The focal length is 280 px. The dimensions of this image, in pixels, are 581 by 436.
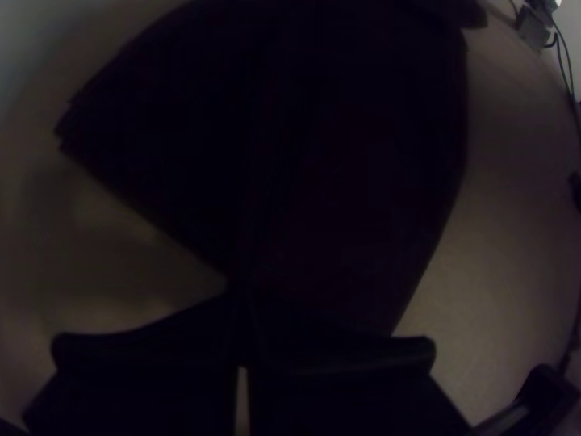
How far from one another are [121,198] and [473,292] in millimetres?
264

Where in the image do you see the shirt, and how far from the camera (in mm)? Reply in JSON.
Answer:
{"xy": [326, 162], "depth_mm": 170}

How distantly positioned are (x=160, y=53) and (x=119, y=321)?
0.712 feet

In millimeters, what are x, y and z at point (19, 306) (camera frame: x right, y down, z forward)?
(-238, 81, 150)

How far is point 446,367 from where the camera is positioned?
14.3 centimetres

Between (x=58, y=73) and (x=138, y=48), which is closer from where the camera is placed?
(x=138, y=48)

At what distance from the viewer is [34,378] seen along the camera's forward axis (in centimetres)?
12.9

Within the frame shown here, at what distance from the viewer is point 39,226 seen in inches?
6.93

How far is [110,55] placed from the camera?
0.25 metres

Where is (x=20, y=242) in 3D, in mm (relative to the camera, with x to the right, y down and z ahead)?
(-253, 23, 170)

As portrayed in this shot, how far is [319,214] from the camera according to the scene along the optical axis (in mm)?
163

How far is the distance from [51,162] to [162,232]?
0.17 metres

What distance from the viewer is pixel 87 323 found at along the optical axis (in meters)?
0.15

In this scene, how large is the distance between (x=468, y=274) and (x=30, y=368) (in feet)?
1.17

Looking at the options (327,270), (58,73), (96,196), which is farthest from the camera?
(58,73)

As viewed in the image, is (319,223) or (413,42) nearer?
(319,223)

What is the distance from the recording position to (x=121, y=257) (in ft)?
0.55

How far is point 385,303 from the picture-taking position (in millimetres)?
148
